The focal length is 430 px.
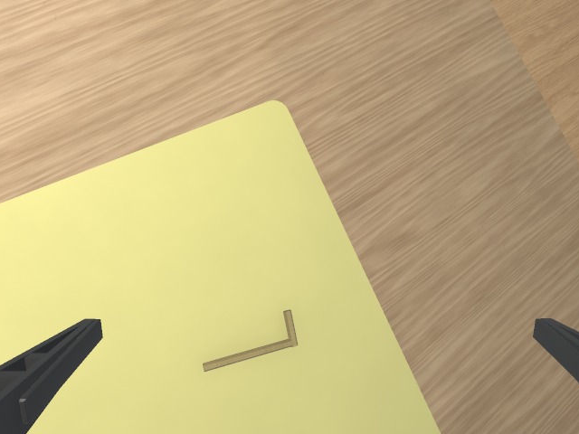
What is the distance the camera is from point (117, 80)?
364mm

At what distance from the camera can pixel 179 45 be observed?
381 mm

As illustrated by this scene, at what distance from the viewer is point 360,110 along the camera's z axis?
426 mm

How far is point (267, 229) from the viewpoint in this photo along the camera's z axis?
15.15 inches

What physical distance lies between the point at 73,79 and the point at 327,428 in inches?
14.42

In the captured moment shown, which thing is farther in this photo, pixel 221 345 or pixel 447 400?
pixel 447 400

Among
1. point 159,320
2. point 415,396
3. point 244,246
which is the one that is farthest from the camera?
point 415,396

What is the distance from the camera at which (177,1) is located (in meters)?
0.385

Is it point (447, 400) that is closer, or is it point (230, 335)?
point (230, 335)

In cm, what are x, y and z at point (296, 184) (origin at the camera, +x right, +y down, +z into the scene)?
(0.7, -3.0, 39.7)

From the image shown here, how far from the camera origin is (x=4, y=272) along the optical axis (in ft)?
1.067

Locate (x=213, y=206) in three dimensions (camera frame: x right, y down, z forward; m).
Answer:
(-0.066, -0.009, 0.373)

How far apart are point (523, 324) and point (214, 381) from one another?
0.329 m

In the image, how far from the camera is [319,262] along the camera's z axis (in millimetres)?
396

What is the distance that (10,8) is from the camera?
346mm

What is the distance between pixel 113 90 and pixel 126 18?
0.214ft

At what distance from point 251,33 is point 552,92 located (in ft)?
5.079
